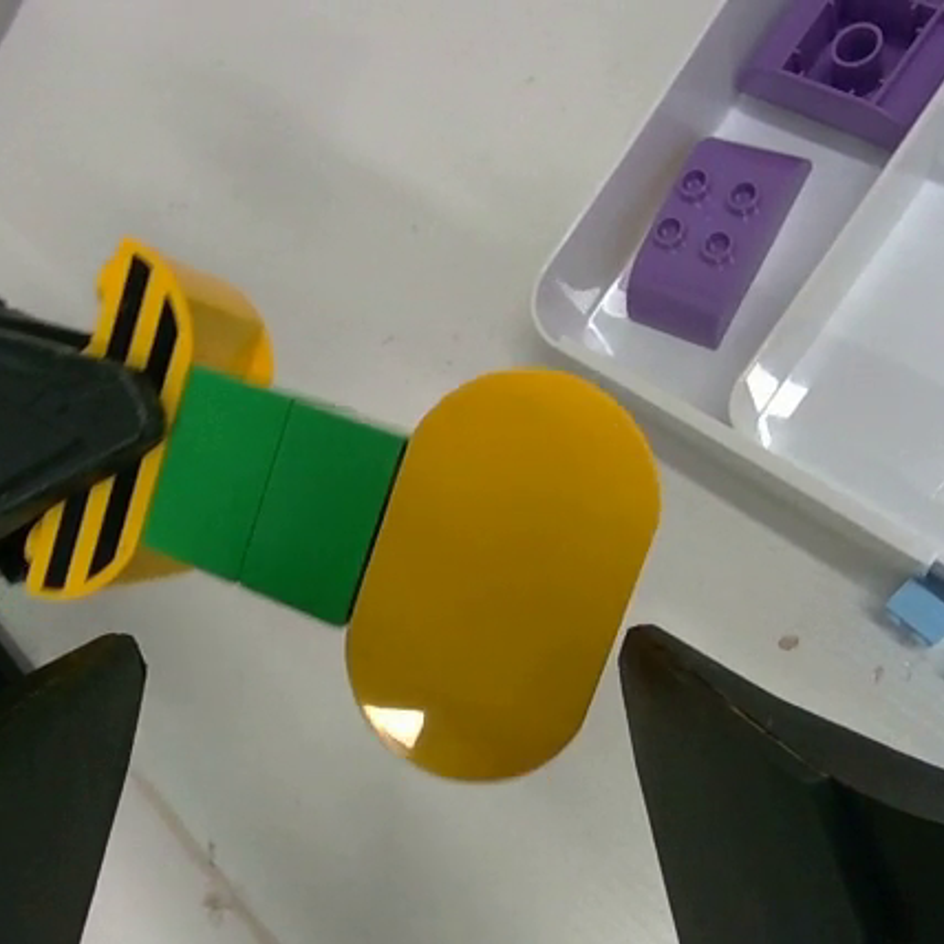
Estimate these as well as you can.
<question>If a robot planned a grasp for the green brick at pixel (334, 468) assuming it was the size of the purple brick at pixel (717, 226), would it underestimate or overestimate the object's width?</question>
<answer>Overestimate.</answer>
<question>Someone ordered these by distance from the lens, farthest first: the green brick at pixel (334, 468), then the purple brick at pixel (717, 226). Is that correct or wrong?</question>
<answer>Wrong.</answer>
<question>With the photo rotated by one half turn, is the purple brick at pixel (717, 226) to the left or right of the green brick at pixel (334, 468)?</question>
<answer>Left.</answer>
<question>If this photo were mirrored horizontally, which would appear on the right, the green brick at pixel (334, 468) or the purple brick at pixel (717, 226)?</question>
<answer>The green brick.</answer>
